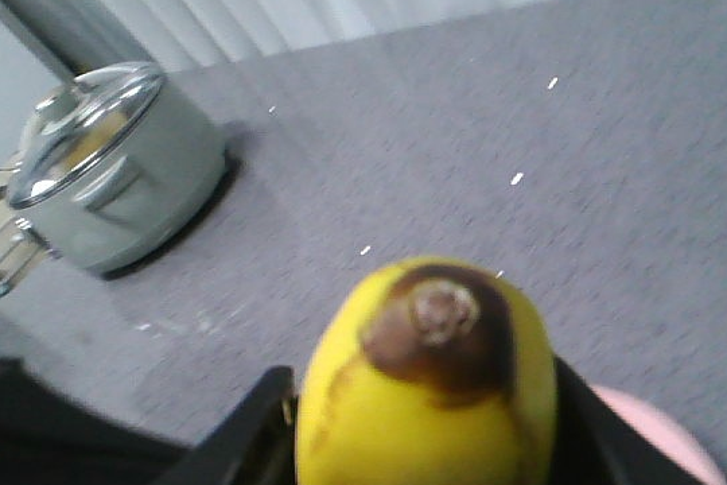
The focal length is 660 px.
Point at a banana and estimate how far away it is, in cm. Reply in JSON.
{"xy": [427, 414], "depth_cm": 7.6}
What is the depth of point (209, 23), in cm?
115.0
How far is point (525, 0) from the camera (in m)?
0.740
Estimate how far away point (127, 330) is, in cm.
72.1
